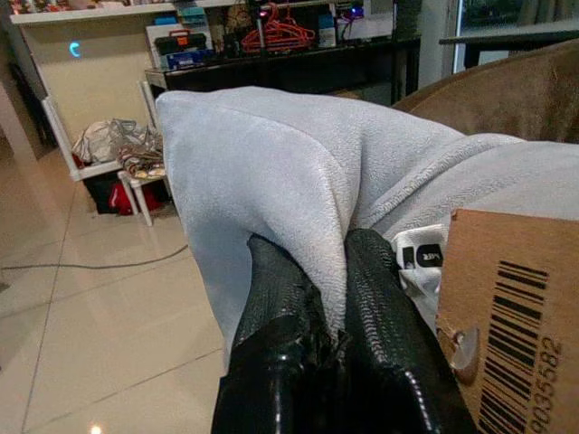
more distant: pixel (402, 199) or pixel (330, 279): pixel (402, 199)
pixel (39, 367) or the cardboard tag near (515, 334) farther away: pixel (39, 367)
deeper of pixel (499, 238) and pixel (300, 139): pixel (300, 139)
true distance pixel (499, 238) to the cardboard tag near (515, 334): 1.6 cm
